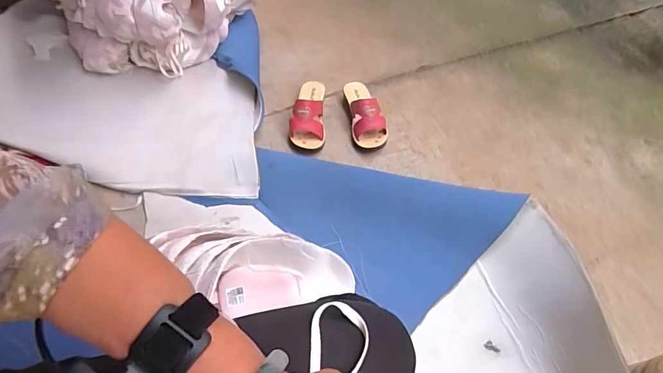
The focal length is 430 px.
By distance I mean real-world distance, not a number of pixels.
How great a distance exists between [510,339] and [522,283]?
107 millimetres

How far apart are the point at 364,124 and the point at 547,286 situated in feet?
1.689

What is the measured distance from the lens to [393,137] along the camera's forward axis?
106.0cm

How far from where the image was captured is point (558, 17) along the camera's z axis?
151.1cm

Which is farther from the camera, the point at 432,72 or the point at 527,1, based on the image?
the point at 527,1

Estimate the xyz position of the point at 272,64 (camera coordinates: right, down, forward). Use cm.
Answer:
(-16.9, -34.6, 121.0)

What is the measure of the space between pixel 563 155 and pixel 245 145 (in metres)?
0.777

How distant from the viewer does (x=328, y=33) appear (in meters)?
1.297

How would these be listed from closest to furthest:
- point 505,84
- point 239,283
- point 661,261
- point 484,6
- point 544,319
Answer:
point 239,283 < point 544,319 < point 661,261 < point 505,84 < point 484,6

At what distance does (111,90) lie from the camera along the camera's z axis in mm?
1146

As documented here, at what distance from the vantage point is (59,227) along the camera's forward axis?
243 mm

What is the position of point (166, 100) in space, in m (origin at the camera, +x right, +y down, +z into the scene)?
(-0.414, -0.215, 1.070)

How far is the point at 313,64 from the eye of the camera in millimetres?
1216

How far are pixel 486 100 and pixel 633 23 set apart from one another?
2.688 feet

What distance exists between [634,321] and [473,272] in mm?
307

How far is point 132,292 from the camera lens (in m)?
0.261

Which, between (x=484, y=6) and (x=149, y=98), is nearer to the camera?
(x=149, y=98)

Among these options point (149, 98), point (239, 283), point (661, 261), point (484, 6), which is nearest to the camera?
point (239, 283)

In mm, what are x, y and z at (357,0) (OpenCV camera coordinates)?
(87, -622, 1424)

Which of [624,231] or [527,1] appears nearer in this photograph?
[624,231]

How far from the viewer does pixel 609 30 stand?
147.7 centimetres

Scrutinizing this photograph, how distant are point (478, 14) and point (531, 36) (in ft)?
0.651

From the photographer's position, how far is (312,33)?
130.7 centimetres
